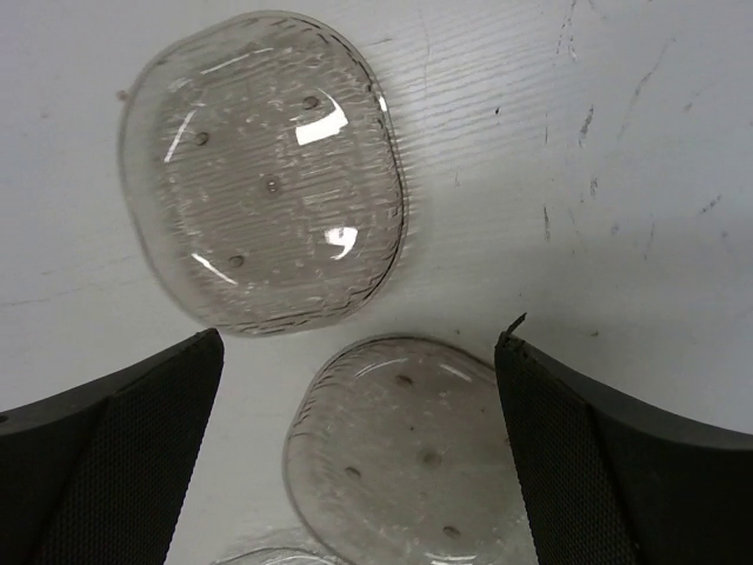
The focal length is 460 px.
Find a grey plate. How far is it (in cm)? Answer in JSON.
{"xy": [265, 171], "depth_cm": 23.1}
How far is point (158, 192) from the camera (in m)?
0.250
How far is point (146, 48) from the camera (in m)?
0.233
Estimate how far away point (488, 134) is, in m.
0.201
